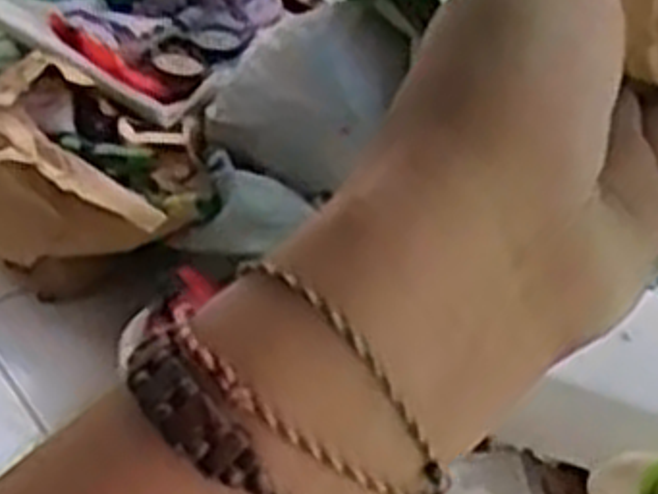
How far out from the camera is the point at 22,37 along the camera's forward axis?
76.83 inches

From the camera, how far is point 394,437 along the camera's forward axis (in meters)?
0.28

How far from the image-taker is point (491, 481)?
2.425ft

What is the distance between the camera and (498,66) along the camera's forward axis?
0.28 m

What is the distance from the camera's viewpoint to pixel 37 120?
168.9cm

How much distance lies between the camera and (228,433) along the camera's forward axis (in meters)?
0.27

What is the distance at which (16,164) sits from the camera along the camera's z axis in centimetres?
165.0

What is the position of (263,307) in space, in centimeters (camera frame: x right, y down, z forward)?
(-1.2, 1.2, 27.5)

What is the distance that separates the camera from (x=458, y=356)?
10.86 inches

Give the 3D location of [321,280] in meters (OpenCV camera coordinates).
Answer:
(-0.001, 0.006, 0.273)

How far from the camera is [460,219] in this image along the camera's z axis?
275 mm

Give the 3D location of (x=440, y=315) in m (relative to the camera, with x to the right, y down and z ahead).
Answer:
(0.021, 0.013, 0.275)
